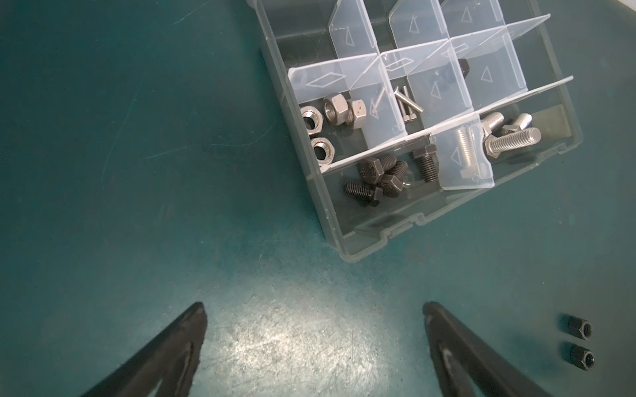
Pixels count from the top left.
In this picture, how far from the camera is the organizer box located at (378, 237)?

About 171 mm

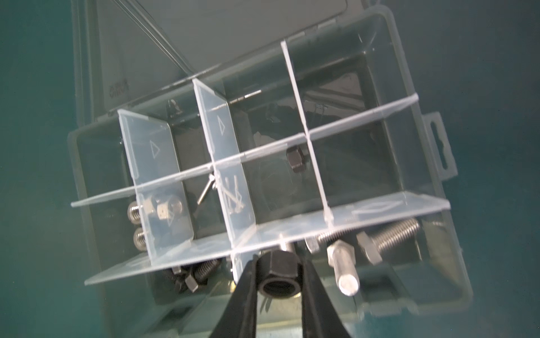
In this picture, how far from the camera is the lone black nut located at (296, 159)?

About 177 mm

